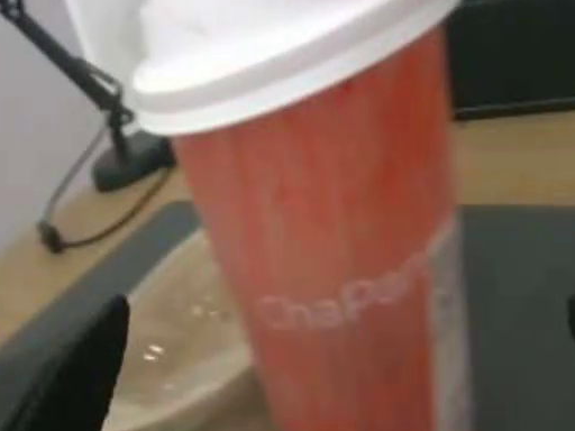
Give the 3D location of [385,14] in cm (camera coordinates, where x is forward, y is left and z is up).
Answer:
(10.9, -2.0, 3.0)

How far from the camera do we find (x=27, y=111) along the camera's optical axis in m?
1.202

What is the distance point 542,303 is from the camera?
1.044 feet

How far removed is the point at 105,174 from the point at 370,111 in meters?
0.772

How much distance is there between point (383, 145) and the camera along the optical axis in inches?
4.78

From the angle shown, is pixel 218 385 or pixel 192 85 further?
pixel 218 385

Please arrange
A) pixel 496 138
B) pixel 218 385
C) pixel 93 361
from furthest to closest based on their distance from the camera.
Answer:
pixel 496 138 > pixel 218 385 > pixel 93 361

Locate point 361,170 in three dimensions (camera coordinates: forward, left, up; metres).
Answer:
(0.120, -0.016, 0.007)

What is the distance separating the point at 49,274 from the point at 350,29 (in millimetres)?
616

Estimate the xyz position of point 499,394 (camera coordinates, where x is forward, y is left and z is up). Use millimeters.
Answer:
(279, -111, -70)

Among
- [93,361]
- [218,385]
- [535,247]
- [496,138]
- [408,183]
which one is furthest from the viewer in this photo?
[496,138]

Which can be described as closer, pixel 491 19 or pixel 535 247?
pixel 535 247

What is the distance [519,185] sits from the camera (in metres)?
0.433

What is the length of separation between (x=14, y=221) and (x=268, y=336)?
1214 mm

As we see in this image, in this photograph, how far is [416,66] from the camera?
0.122m

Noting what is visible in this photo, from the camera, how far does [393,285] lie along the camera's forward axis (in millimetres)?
135

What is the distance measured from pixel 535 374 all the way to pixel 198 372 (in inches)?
7.45

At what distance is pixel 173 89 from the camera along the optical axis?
0.119 meters

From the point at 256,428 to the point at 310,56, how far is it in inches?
7.88

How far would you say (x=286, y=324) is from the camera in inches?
5.53

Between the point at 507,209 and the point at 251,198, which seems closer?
the point at 251,198

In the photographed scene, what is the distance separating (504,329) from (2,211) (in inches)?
45.36

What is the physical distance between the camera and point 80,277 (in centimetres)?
60.4
